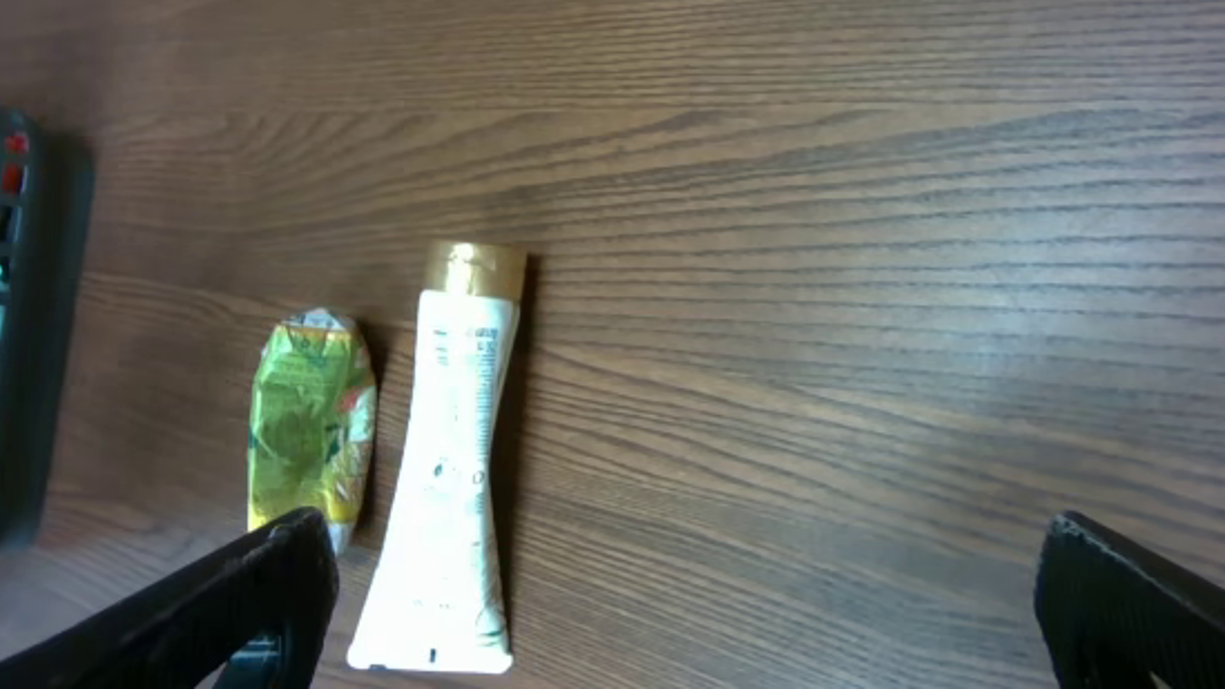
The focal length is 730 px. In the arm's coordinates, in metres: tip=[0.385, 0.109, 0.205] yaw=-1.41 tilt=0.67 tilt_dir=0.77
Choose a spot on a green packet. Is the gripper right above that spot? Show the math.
Green packet: pixel (315, 384)
Going straight down, the gripper lands at: (905, 422)
Gap right in the picture: about -0.291 m
Gap up in the picture: about 0.011 m
Picture right, in the arm's axes = (cos(yaw), sin(yaw)) = (cos(-1.41), sin(-1.41)) = (0.160, -0.987)
Picture up, in the arm's axes = (-sin(yaw), cos(yaw)) = (0.987, 0.160)
Move = gap right * picture right + gap up * picture up = -0.291 * (0.160, -0.987) + 0.011 * (0.987, 0.160) = (-0.036, 0.289) m
Goal = tip + move = (0.385, 0.109) + (-0.036, 0.289) = (0.349, 0.398) m
Length of the move = sqrt((-0.036)^2 + 0.289^2) = 0.291 m
Lined up (within 0.02 m)? 0.291 >= 0.02, so no
